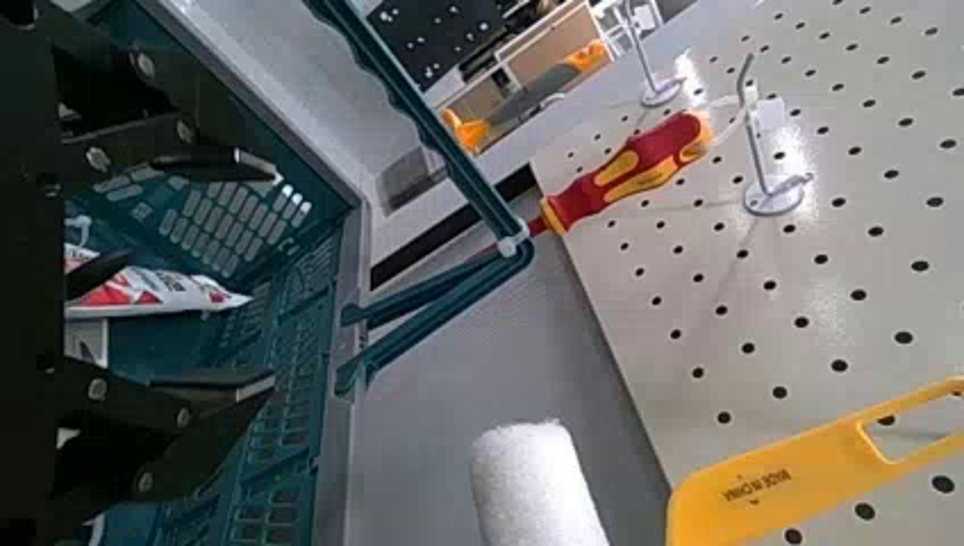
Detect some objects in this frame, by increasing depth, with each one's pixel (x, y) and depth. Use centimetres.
yellow plastic tool: [742, 499], 15.2 cm
white foam cylinder: [528, 485], 16.7 cm
orange gray tool: [649, 160], 26.2 cm
white pegboard: [730, 331], 27.3 cm
metal pegboard hook: [765, 199], 30.8 cm
teal plastic basket: [273, 244], 39.0 cm
orange gray tool: [471, 135], 43.2 cm
metal pegboard hook: [658, 92], 43.7 cm

